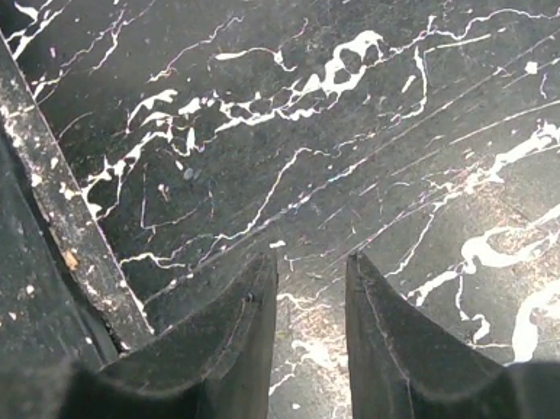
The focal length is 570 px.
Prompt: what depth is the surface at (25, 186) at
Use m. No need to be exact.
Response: 0.38 meters

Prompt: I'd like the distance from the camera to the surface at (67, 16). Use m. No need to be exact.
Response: 0.38 meters

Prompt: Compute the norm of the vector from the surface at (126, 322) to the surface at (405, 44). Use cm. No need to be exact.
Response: 23 centimeters

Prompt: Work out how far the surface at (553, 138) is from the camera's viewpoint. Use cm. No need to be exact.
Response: 28 centimeters

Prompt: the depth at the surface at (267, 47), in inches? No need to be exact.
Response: 13 inches

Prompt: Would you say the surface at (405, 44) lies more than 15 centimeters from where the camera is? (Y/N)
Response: Y

